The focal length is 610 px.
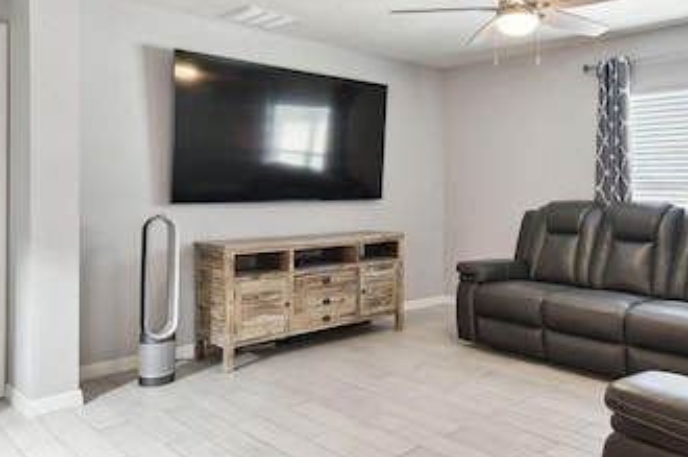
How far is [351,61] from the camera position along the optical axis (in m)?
5.56

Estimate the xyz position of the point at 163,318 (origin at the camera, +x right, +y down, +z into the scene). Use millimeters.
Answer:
(-1183, 598, 4526)

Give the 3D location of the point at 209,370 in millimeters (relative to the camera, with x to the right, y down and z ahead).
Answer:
(-849, 932, 4370)

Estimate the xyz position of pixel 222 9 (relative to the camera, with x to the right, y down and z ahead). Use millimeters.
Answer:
(-823, -1551, 4435)

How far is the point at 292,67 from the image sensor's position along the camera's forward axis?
5200 millimetres

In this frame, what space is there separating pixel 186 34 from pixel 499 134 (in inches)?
113

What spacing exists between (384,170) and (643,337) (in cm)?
305

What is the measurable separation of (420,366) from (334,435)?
1207mm

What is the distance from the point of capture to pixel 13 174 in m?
3.87

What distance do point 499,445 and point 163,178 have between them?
9.74ft

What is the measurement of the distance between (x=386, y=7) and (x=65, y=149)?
7.00 feet

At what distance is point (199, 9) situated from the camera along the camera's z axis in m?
4.47

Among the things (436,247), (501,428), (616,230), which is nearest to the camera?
(501,428)

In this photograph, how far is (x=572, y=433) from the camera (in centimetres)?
296

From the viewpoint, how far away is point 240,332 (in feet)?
14.3

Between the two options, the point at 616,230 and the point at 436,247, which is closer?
the point at 616,230

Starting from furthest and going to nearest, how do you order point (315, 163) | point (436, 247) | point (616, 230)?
1. point (436, 247)
2. point (315, 163)
3. point (616, 230)

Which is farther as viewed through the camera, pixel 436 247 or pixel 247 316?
pixel 436 247

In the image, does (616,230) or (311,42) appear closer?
(616,230)

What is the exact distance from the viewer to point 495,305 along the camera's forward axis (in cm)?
435

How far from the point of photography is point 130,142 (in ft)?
14.6

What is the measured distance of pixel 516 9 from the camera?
2996 millimetres

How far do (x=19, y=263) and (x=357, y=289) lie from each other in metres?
2.26
